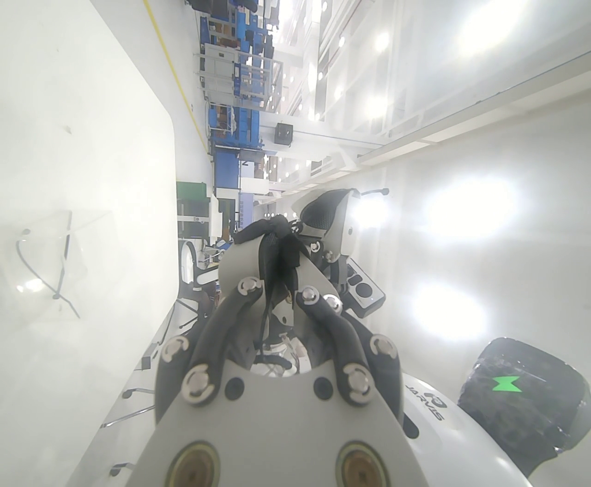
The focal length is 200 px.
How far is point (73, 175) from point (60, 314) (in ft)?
0.544

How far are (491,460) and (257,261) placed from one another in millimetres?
494

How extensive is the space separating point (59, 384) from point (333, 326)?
1.114 feet

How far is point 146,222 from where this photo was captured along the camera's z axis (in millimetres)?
461

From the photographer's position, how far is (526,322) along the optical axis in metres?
3.286

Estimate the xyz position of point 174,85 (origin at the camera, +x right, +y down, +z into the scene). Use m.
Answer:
(-1.494, -2.129, 2.799)

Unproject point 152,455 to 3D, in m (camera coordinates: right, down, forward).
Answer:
(-0.032, 0.052, 0.051)

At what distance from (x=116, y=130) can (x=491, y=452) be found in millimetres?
792

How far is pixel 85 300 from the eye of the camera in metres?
0.274

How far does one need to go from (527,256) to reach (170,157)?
5070mm

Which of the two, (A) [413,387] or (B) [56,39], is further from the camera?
(A) [413,387]

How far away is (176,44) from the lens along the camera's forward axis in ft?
9.058

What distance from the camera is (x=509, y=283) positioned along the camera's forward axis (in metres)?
3.453

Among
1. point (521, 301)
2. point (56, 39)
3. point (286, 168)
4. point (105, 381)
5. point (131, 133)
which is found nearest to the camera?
point (56, 39)

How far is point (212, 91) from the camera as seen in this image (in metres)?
4.580

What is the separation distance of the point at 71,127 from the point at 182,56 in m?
4.062

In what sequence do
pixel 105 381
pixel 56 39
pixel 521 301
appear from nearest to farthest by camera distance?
pixel 56 39
pixel 105 381
pixel 521 301

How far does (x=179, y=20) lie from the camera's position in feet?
9.375

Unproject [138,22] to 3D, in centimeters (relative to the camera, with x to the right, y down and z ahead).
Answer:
(-129.3, -194.4, 182.4)

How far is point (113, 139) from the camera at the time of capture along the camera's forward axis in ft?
1.102

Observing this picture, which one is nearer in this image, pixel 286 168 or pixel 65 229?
pixel 65 229

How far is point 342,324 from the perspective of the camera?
80 millimetres
